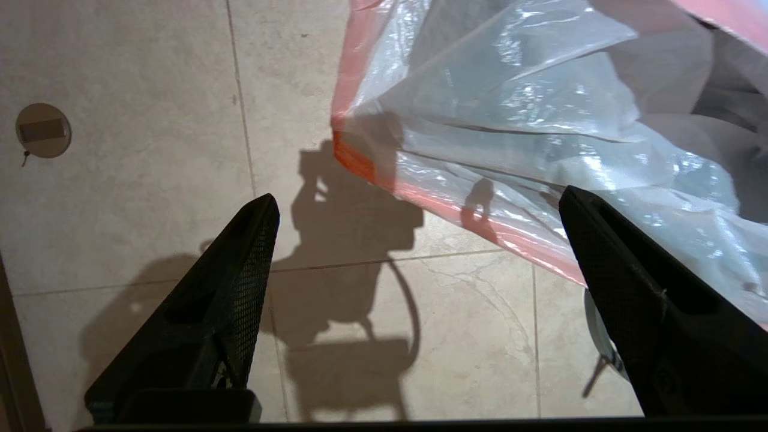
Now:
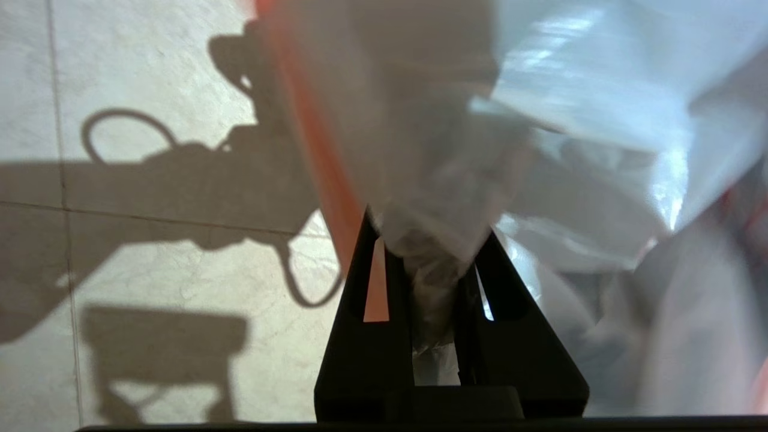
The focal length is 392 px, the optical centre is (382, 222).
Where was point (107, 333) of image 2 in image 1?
[303, 368]
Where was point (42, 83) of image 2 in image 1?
[246, 186]
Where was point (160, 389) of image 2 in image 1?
[348, 414]
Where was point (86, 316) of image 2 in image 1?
[288, 354]
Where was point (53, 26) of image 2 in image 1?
[250, 147]
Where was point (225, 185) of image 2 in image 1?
[372, 228]
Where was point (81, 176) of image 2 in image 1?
[274, 245]
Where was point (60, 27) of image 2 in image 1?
[253, 147]
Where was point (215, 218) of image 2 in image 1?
[369, 257]
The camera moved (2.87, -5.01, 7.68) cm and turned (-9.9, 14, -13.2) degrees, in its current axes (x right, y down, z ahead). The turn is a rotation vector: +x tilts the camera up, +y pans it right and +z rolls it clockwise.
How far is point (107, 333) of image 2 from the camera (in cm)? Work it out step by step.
In image 1: (303, 368)
Lens distortion: small
With the camera's turn undone = (303, 368) rotated by (9.9, -14, 13.2) degrees = (177, 271)
Disparity in x = 177 − 107 = 70 px
Pixels from centre = 177 − 382 = -205 px
Depth = (focal length × move right − pixels from centre × move ahead) ÷ disparity = (392 × 2.87 − (-205) × 7.68) ÷ 70 = (1125.04 − (-1574.4)) ÷ 70 = 2699.44 ÷ 70 = 38.6 cm
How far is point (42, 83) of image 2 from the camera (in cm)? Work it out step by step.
In image 1: (246, 186)
Lens distortion: small
With the camera's turn undone = (246, 186) rotated by (9.9, -14, 13.2) degrees = (141, 59)
Disparity in x = 141 − 42 = 99 px
Pixels from centre = 141 − 382 = -241 px
Depth = (focal length × move right − pixels from centre × move ahead) ÷ disparity = (392 × 2.87 − (-241) × 7.68) ÷ 99 = (1125.04 − (-1850.88)) ÷ 99 = 2975.92 ÷ 99 = 30.1 cm
